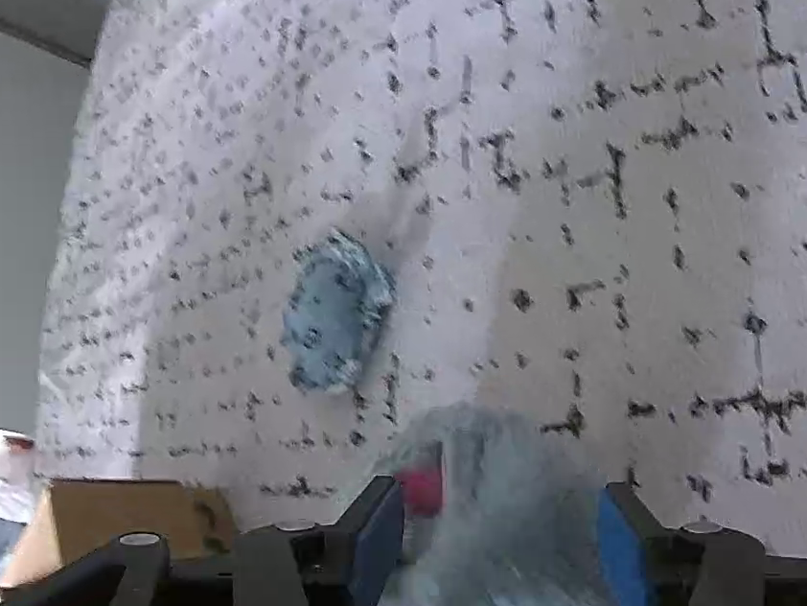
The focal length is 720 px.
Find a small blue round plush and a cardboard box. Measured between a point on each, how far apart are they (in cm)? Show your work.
Small blue round plush: pixel (341, 298), depth ≈ 27.7 cm
Cardboard box: pixel (75, 519), depth ≈ 26.6 cm
Difference in the image plane ≈ 15.7 cm
Depth difference = 27.7 − 26.6 = 1.1 cm
Total distance = √(difference in the image plane² + depth difference²) = √(15.7² + 1.1²) = 15.7 cm
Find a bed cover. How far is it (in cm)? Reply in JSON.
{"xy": [756, 73], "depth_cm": 20.7}
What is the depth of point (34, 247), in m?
1.345
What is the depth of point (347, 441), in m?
0.280
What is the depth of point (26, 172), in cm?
134.4
